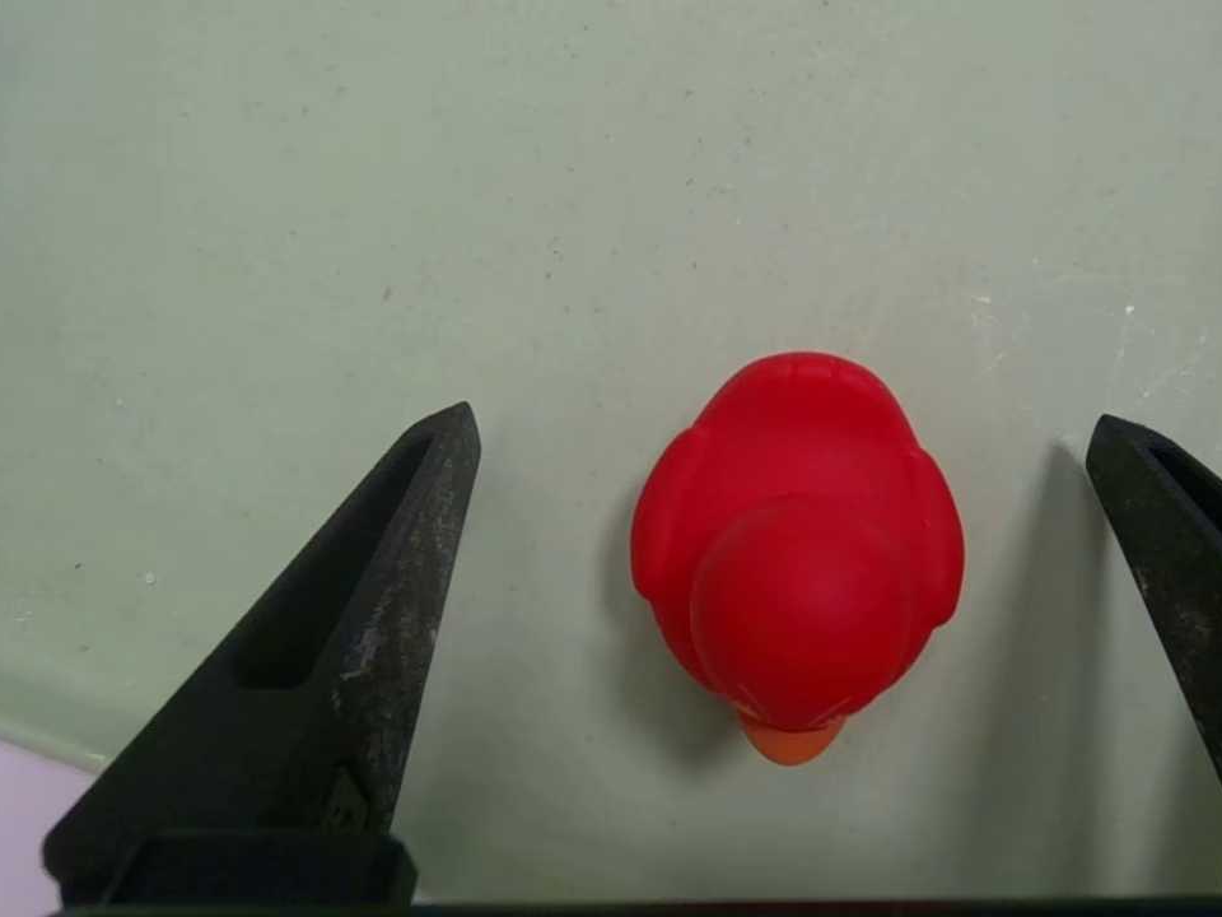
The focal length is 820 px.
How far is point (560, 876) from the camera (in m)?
0.13
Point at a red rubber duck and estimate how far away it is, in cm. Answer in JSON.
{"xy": [797, 539], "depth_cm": 9.3}
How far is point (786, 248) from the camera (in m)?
0.14
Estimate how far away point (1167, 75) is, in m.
0.14
